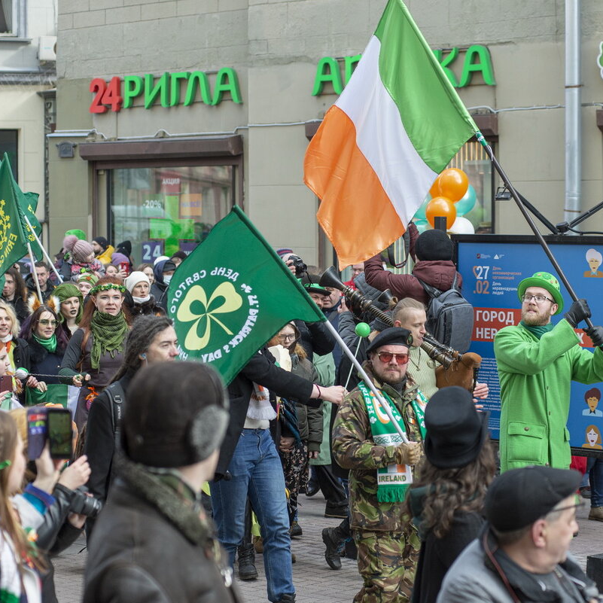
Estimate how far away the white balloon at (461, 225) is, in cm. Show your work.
Endpoints: (448, 231), (475, 231)
True size ~ 28.4 cm
Size in pixels = 475 - 448 = 27 px
Focal length ~ 1260 px
Distance from the camera = focal length * true size / size in pixels = 1260 * 28.4 / 27 = 1325.3 cm
